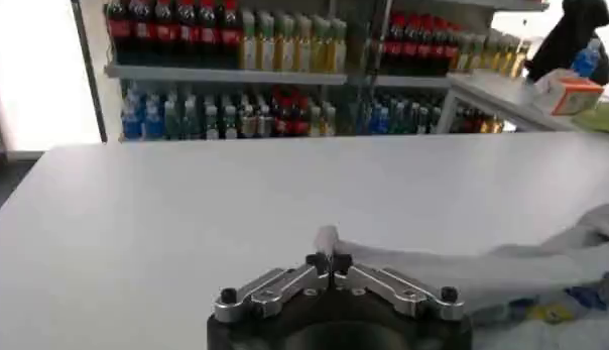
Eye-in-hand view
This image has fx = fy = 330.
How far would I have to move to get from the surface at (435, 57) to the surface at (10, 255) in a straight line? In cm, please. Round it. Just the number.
159

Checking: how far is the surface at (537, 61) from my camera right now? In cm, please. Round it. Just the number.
144

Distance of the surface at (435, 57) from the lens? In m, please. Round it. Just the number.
1.50

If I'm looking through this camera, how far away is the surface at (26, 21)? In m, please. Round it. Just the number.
1.49

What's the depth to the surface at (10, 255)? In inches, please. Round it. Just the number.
13

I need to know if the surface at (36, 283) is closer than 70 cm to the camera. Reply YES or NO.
YES.

